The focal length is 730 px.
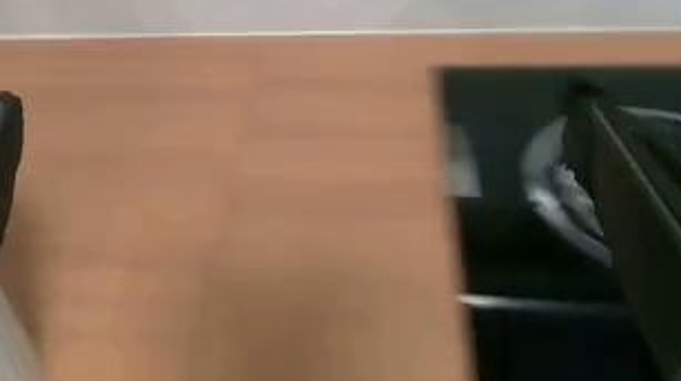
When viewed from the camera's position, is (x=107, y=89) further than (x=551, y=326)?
Yes

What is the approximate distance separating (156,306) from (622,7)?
0.594 metres

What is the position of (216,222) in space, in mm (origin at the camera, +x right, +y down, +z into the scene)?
(-113, 28, 648)

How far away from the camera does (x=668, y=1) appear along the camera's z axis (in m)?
0.819

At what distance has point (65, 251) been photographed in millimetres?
617

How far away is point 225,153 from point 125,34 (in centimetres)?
23.5

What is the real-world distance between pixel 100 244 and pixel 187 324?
121 millimetres

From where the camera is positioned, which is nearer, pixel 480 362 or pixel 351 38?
pixel 480 362

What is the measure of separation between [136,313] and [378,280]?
7.69 inches

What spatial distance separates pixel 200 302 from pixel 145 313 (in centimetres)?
4.5

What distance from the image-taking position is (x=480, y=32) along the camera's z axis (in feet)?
2.765

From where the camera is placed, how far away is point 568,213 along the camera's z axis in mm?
652

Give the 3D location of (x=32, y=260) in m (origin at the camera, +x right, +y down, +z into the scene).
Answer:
(-0.268, 0.061, 0.607)

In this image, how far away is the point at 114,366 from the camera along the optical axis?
0.535m

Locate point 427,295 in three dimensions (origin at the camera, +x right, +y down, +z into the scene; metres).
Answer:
(0.065, 0.081, 0.591)

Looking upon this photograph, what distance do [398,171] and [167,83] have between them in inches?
11.06

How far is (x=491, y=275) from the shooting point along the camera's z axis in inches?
23.84

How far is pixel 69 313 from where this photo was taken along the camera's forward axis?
0.568 metres

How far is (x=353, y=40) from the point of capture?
83.2 centimetres

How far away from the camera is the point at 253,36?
2.732ft

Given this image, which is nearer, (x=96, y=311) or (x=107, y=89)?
(x=96, y=311)
